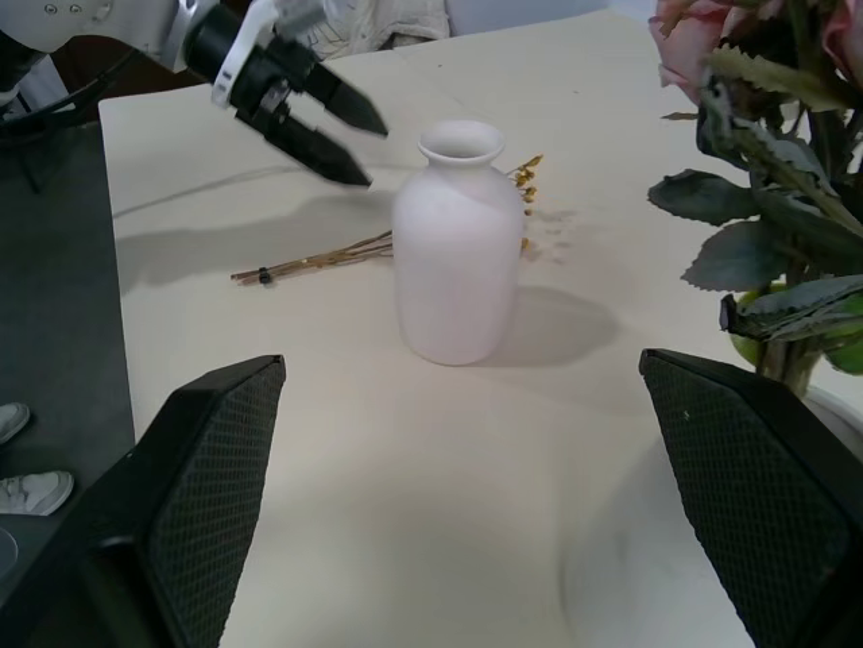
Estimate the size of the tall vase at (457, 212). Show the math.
Actual size ~ 14.3 cm
Edges: (457, 120), (457, 363)
Size in pixels = 363 - 120 = 243 px
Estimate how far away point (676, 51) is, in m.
0.14
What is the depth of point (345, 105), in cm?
37.8
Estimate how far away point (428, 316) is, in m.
0.32
